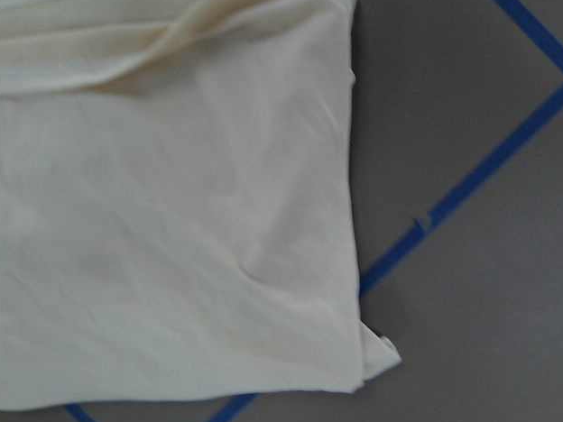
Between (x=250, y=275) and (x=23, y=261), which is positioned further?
(x=23, y=261)

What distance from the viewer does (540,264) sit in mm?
253

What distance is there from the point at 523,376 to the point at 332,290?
5.20 inches

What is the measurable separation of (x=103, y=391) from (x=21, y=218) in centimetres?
13.8

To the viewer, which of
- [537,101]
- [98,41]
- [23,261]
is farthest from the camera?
[23,261]

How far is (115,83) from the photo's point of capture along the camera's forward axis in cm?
26.8

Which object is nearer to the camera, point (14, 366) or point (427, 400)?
point (427, 400)

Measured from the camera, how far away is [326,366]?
27.3cm

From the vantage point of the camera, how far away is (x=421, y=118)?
25.2 cm

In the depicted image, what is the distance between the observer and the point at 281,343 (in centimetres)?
27.2

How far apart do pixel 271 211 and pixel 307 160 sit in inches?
1.54

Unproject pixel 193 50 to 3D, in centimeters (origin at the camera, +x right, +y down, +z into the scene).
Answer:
(-5.5, -10.0, 25.9)

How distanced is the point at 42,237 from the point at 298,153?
0.184 meters

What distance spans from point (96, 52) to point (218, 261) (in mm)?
154

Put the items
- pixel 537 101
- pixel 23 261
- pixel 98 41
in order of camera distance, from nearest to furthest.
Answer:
pixel 537 101 → pixel 98 41 → pixel 23 261

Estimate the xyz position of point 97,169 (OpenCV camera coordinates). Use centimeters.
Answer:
(-12.2, -2.7, 27.7)

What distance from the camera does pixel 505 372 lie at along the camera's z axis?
0.264 meters

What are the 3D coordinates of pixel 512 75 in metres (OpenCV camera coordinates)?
(0.135, -0.080, 0.243)

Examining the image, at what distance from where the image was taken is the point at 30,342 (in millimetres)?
302

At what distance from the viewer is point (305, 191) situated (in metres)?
0.263

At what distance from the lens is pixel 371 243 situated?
26.4 centimetres

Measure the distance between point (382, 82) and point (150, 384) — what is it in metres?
0.259

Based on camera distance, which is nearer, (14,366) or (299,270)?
(299,270)
